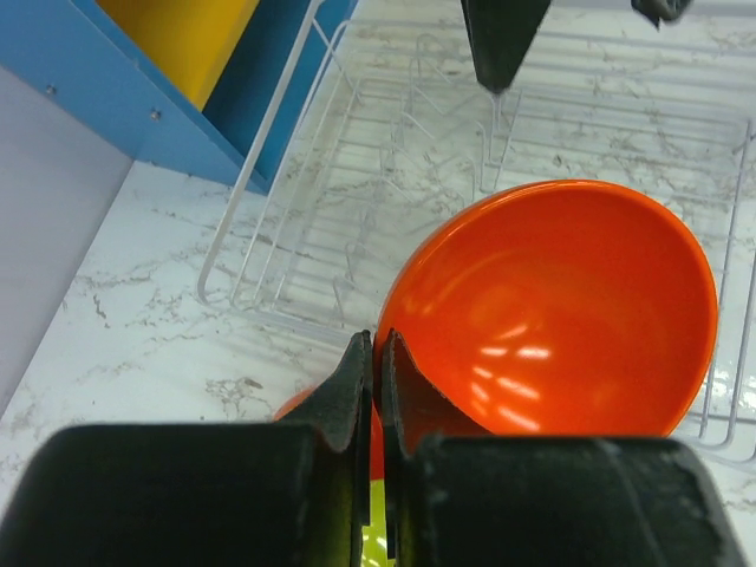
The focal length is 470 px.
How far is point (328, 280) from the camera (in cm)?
45.7
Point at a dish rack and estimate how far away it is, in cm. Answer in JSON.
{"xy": [399, 142], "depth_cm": 48.2}
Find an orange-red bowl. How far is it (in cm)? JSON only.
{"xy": [555, 307], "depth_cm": 17.4}
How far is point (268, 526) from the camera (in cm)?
3.1
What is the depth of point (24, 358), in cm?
51.0
